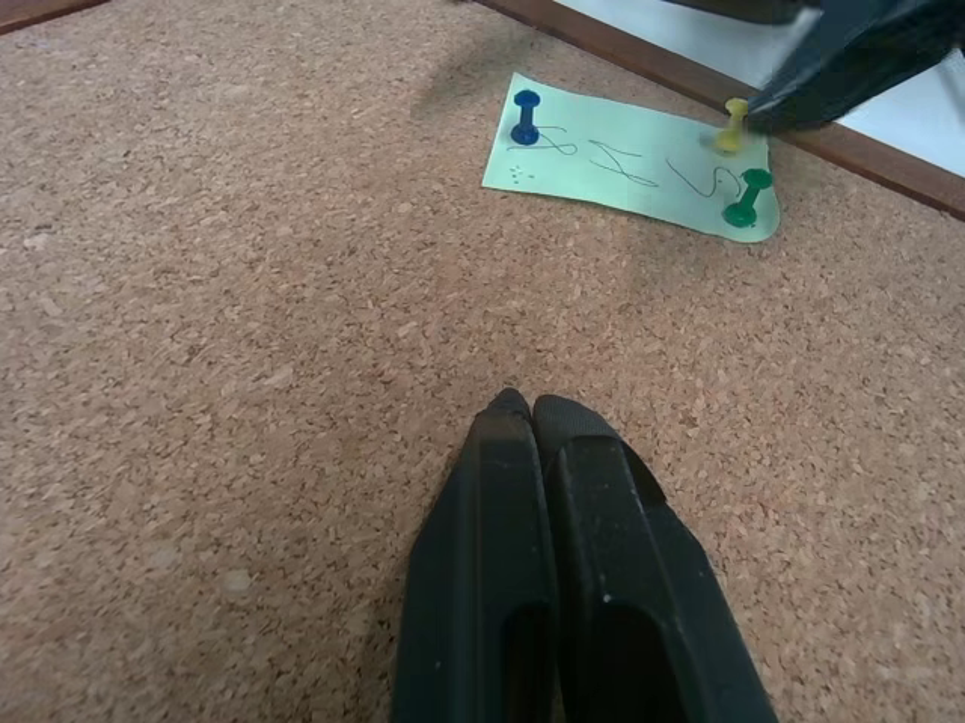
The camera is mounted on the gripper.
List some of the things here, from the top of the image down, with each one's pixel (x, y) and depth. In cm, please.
- blue push pin: [525, 133]; 15.7 cm
- yellow push pin: [727, 140]; 17.0 cm
- green paper note: [628, 157]; 15.9 cm
- green push pin: [742, 213]; 14.7 cm

